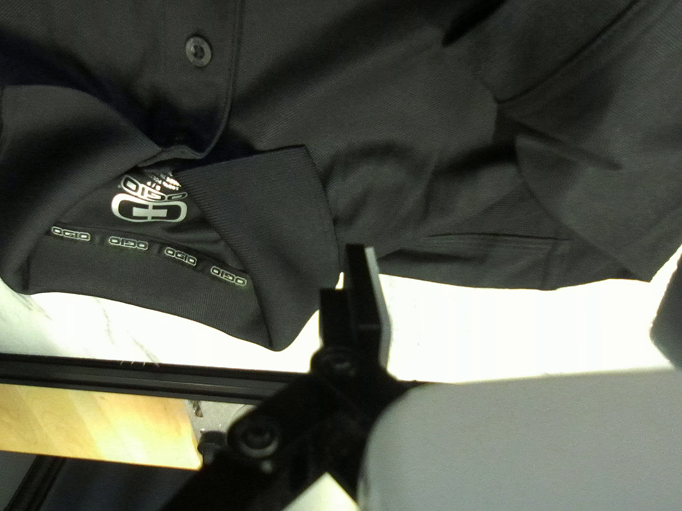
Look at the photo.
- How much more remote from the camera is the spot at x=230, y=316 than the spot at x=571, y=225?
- 55 millimeters
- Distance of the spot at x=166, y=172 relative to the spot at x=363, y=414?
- 177 millimeters
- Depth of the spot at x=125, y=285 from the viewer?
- 290 millimeters
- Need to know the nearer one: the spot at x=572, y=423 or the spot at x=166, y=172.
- the spot at x=572, y=423
